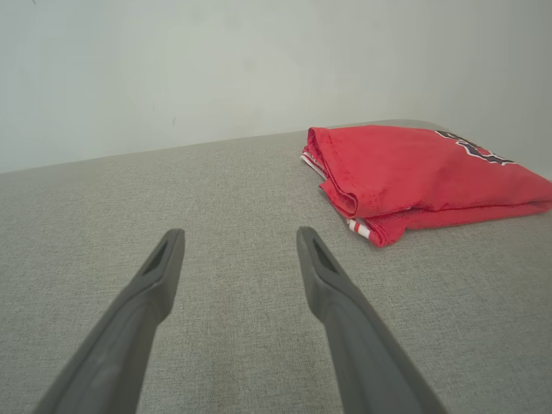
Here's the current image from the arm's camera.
Query: How far apart are the spot at pixel (227, 335) and the spot at pixel (309, 170) in real space, point to point (inches)? Roughly is fine.
Result: The distance is about 9 inches.
Query: Which lies at a shorter distance from the camera: the spot at pixel (309, 170) or the spot at pixel (494, 77)?
Result: The spot at pixel (309, 170) is nearer.
Query: nearer the camera? the spot at pixel (227, 335) or the spot at pixel (329, 126)
Result: The spot at pixel (227, 335) is in front.
Query: What depth does the camera see the spot at pixel (174, 50) at (inches)? Roughly is fine.
Result: Estimated at 21 inches.
Query: How far from the camera would you say the spot at pixel (520, 92) is (inches)? Roughly is fine.
Result: About 26 inches from the camera.
